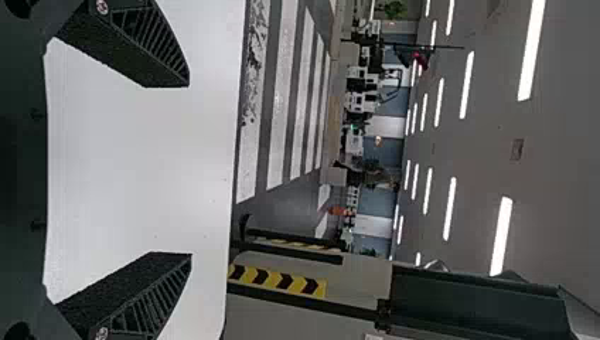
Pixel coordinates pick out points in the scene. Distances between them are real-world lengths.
As the crow flies, the spot at pixel (261, 303) to the spot at pixel (208, 14) is 7ft.
Out of the spot at pixel (287, 272) and the spot at pixel (208, 14), closest to the camera is the spot at pixel (208, 14).
The actual distance between the spot at pixel (545, 128) and the spot at pixel (239, 203) is close to 10ft.
